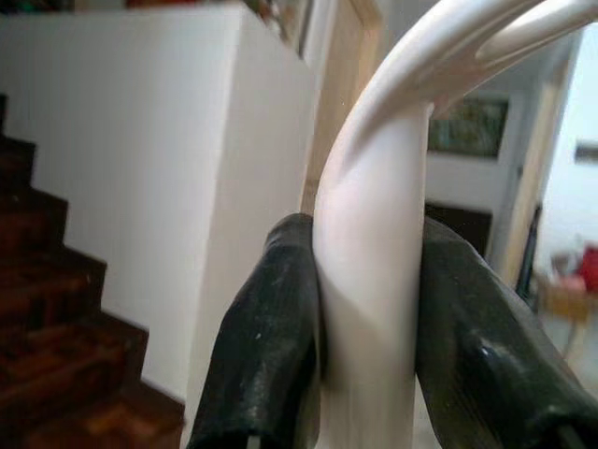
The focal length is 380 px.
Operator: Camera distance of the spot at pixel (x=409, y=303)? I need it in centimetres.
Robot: 6.8 cm
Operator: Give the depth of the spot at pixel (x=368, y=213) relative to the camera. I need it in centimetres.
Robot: 6.5 cm
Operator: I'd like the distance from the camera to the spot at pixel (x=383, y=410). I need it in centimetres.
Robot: 7.5 cm
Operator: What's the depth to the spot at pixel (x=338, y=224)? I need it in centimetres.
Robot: 6.6 cm
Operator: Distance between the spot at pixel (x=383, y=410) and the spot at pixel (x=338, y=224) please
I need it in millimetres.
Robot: 40 mm
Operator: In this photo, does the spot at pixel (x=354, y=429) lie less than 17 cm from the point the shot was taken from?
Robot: yes
